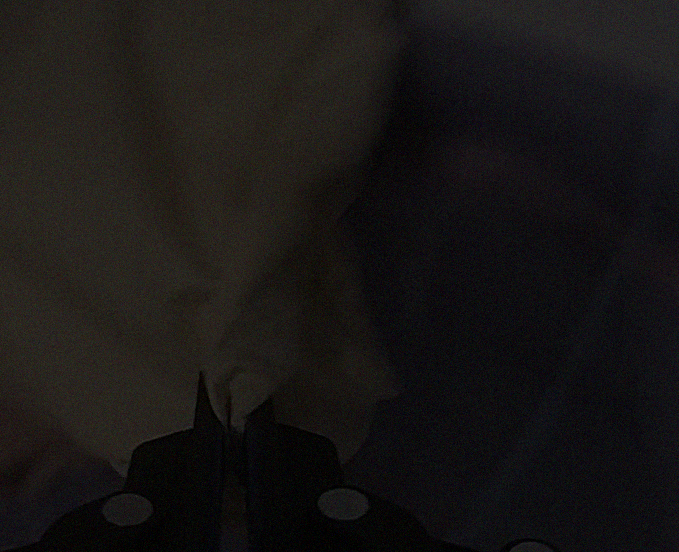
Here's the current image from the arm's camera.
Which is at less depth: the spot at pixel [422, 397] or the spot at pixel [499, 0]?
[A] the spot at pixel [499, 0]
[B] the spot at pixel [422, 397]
[B]
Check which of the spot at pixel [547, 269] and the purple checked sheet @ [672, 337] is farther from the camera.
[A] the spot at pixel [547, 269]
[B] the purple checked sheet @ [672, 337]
[A]
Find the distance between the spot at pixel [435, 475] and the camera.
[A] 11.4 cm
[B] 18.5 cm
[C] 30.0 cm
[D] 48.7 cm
[B]
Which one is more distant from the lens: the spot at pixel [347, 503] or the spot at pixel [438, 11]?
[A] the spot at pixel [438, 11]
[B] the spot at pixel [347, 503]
[A]
